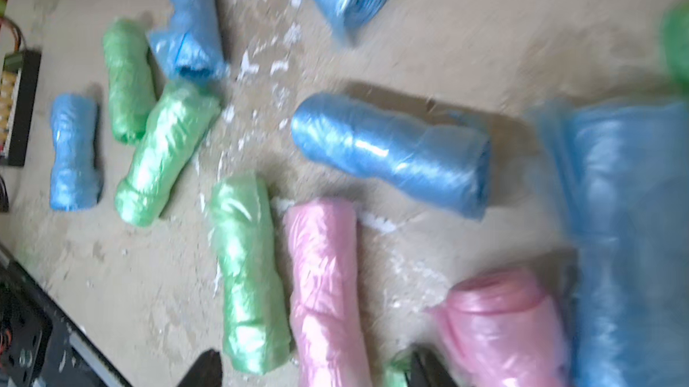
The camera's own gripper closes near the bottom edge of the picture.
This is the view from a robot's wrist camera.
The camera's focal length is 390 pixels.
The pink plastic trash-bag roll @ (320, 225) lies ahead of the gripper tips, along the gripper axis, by 0.101 metres.
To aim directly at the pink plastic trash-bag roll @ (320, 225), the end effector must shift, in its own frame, down.
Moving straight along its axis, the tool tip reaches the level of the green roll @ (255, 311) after 0.096 metres.
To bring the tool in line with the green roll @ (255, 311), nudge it left.
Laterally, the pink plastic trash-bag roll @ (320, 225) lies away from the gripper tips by 0.003 metres to the right.
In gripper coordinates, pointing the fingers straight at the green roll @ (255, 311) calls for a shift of 0.034 metres to the left and 0.087 metres down.
